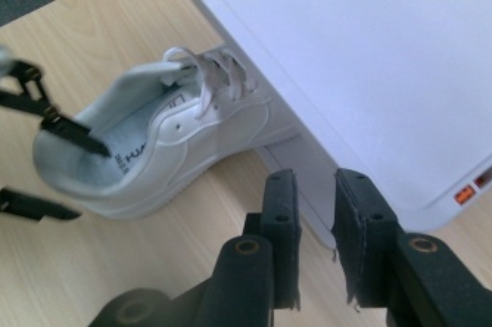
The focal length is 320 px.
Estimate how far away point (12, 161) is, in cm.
31.9
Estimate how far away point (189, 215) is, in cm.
30.5
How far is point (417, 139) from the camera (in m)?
0.14
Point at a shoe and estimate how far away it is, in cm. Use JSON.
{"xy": [184, 112], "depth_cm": 22.6}
